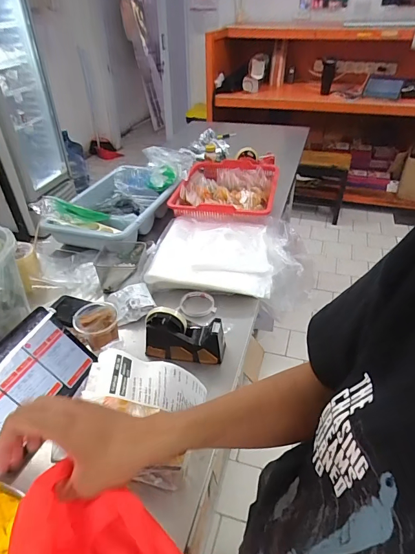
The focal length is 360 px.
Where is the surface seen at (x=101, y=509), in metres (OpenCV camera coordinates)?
(-0.092, 0.203, 0.299)

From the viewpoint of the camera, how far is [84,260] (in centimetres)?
103.5

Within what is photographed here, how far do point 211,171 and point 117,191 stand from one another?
1.182ft

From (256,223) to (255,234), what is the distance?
54mm

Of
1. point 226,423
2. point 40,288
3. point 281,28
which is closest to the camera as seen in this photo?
point 226,423

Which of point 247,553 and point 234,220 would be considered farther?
point 234,220

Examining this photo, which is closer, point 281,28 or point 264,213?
point 264,213

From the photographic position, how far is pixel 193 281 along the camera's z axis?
91.9 centimetres

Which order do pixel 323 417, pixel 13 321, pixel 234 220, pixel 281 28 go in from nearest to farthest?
pixel 323 417 < pixel 13 321 < pixel 234 220 < pixel 281 28

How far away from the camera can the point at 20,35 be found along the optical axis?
2.111 m

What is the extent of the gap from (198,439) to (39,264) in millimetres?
760

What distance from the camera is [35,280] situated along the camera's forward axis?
88.8cm

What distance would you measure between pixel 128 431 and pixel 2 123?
8.983ft

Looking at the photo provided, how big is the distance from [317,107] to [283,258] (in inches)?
78.32

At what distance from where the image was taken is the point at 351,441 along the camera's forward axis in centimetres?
27.0

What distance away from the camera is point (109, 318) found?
0.717 metres

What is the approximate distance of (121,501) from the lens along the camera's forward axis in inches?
11.78

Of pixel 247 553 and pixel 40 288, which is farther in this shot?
pixel 40 288

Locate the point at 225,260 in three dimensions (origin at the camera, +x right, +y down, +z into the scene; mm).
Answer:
(47, -40, 950)

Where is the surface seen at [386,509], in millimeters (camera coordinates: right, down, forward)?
(118, 153, 230)

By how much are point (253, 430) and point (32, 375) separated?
0.452 m

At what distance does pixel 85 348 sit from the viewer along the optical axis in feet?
2.401

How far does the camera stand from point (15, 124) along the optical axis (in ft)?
7.922
